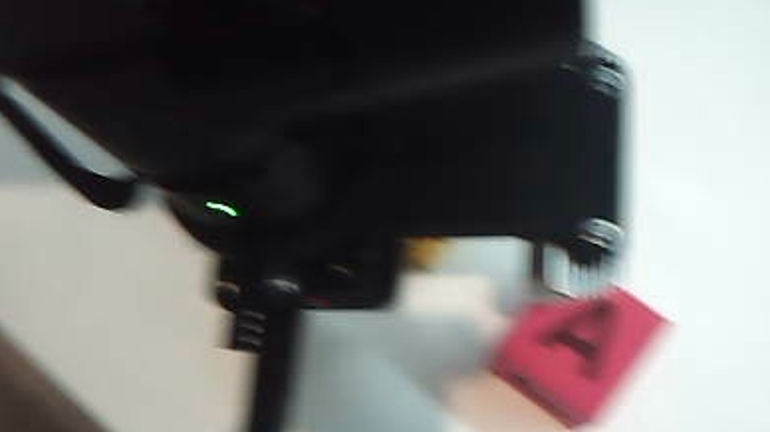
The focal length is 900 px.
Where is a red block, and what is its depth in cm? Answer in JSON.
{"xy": [570, 351], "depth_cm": 35.1}
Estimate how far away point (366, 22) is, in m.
0.148
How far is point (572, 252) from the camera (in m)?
0.242
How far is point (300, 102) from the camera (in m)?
0.163
